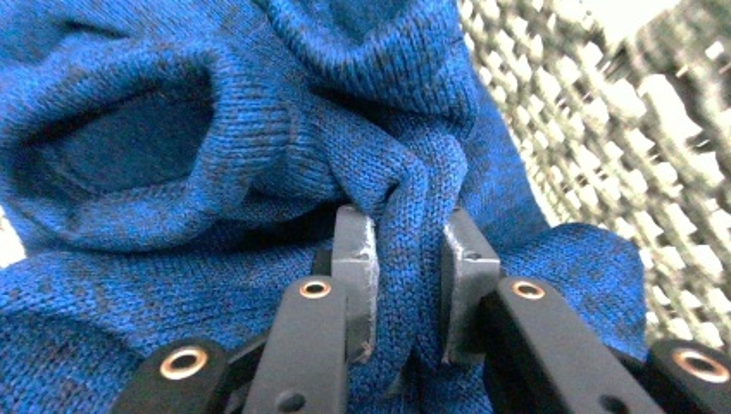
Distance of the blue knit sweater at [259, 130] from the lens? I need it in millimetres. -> 83 millimetres
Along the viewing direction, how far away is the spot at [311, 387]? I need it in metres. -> 0.050 metres
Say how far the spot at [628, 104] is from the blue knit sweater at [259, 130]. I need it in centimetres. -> 9.9 centimetres
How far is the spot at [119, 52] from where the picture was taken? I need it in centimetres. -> 8.3 centimetres
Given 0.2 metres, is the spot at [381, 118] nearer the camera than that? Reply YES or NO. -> YES
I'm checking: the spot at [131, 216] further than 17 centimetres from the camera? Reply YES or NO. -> NO
